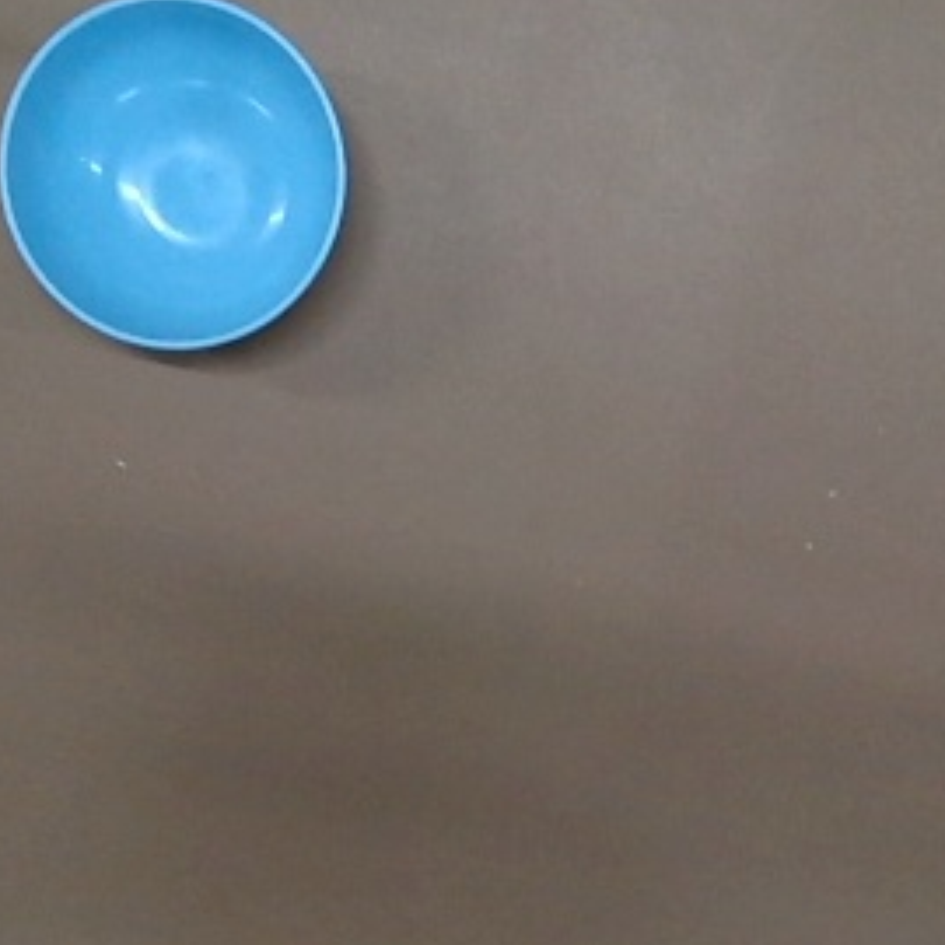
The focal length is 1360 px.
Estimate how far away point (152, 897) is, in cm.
62.0
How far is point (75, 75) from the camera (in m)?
0.526
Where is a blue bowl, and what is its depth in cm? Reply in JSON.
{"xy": [173, 169], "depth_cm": 55.4}
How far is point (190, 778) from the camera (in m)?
0.610
